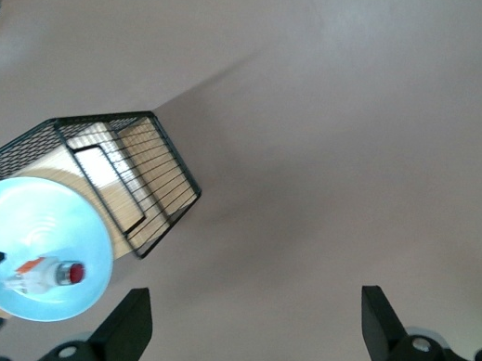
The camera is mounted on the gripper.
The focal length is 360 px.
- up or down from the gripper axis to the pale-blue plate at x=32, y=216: down
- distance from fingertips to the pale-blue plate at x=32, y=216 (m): 0.40
